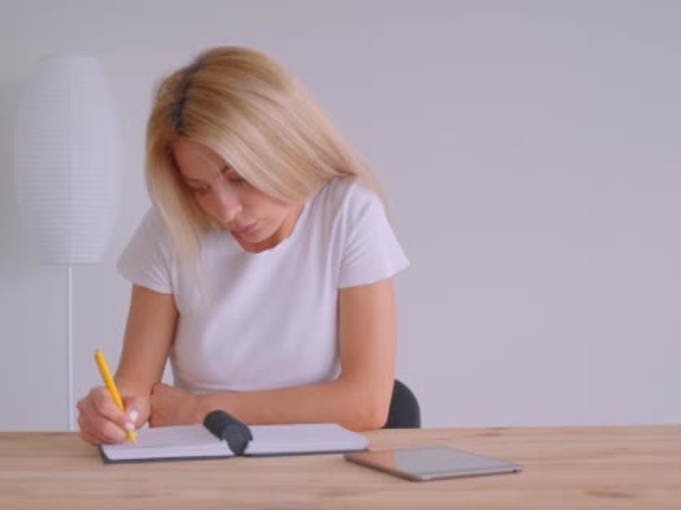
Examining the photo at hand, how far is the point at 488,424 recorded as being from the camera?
11.4 feet

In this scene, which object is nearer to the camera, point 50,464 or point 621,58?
point 50,464

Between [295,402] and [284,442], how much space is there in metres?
0.37

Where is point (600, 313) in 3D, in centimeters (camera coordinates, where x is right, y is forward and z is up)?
(86, 352, -19)

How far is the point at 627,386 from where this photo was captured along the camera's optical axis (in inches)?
139

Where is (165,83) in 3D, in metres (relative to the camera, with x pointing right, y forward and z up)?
(-0.32, 1.89, 0.31)

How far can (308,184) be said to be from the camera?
6.25 feet

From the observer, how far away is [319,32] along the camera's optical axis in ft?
11.4

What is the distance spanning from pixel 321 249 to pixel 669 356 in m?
1.99

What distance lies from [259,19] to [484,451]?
7.87 feet

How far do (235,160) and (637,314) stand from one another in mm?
2155

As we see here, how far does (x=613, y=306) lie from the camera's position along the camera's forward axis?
3521 millimetres

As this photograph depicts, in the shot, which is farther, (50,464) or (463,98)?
(463,98)

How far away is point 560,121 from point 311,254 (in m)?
1.79

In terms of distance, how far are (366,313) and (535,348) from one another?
1763mm

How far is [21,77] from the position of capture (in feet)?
11.3

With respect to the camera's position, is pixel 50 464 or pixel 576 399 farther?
pixel 576 399

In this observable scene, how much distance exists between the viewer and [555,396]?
354 cm

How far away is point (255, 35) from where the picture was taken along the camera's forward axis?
3.48 m

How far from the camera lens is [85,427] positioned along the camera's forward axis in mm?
1415

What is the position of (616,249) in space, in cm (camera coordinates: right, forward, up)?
(91, 351, 2)
